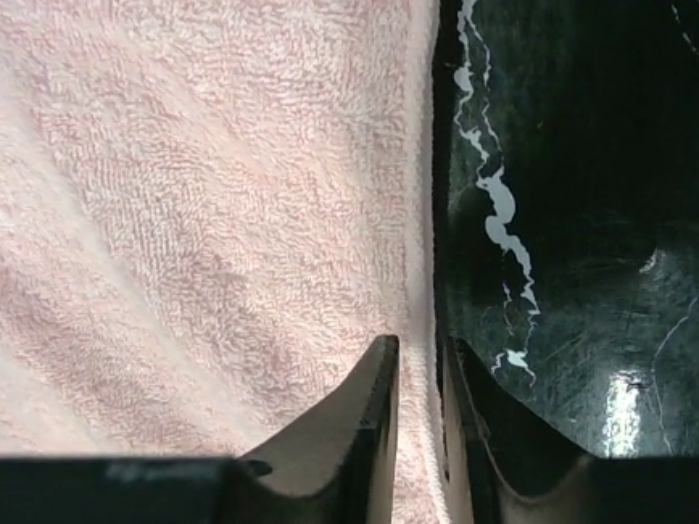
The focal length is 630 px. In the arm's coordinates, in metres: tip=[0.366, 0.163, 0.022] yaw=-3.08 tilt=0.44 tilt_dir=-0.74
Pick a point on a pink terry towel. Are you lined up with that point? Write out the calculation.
Pink terry towel: at (168, 94)
Going straight down, the gripper lands at: (430, 331)
Gap right in the image ~ -0.059 m
Gap up in the image ~ 0.056 m
Image right, in the arm's axes = (cos(yaw), sin(yaw)) = (cos(-3.08), sin(-3.08)) = (-0.998, -0.062)
Image up, in the arm's axes = (-sin(yaw), cos(yaw)) = (0.062, -0.998)
Move = gap right * image right + gap up * image up = -0.059 * (-0.998, -0.062) + 0.056 * (0.062, -0.998) = (0.062, -0.052) m
Target = tip + move = (0.366, 0.163) + (0.062, -0.052) = (0.428, 0.111) m
Length of the move = sqrt(0.062**2 + (-0.052)**2) = 0.081 m
Lined up (within 0.02 m)? 0.081 >= 0.02, so no
